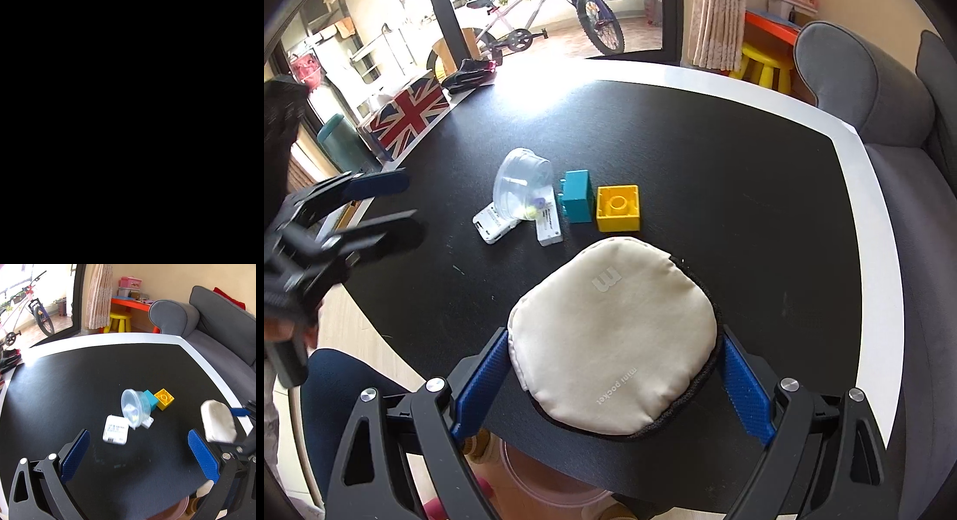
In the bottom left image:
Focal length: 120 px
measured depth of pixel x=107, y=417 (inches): 8.2
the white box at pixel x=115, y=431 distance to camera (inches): 7.6
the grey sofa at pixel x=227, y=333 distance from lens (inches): 26.4
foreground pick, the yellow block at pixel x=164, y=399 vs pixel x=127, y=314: yellow block at pixel x=164, y=399
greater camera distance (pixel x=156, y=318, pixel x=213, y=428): pixel x=156, y=318
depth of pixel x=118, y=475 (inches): 6.0
